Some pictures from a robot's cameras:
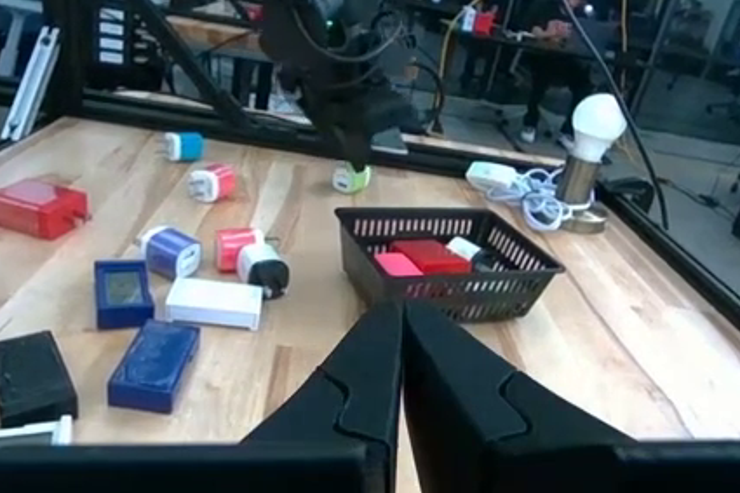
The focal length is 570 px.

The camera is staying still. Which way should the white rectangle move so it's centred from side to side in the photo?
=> right
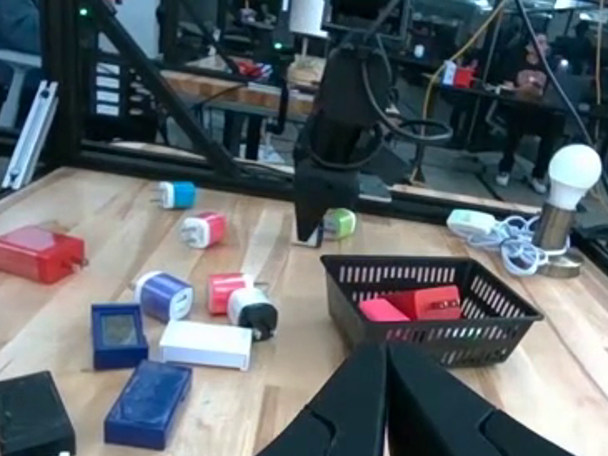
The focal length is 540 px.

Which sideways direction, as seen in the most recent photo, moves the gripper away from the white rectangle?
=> right
